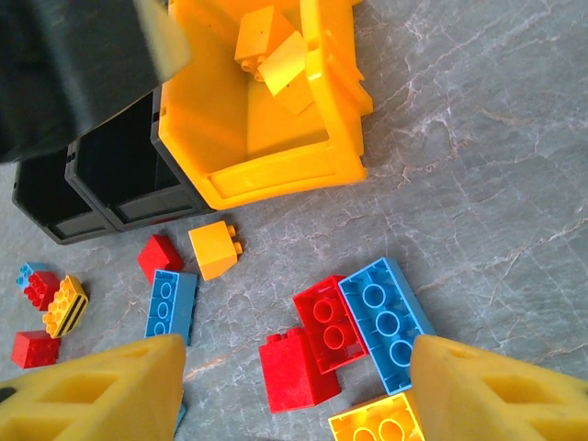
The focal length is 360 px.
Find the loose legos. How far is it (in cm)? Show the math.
Location: (372, 308)
Opposite edges: (362, 337), (423, 310)
Apparent size = √((423 − 362)² + (337 − 310)²) = 67 px
Actual size ≈ 3.5 cm
Distance from the camera = focal length × actual size / apparent size = 360 × 3.5 / 67 = 18.8 cm
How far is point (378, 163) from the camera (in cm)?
23.2
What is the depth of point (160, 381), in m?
0.077
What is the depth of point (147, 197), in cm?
29.0
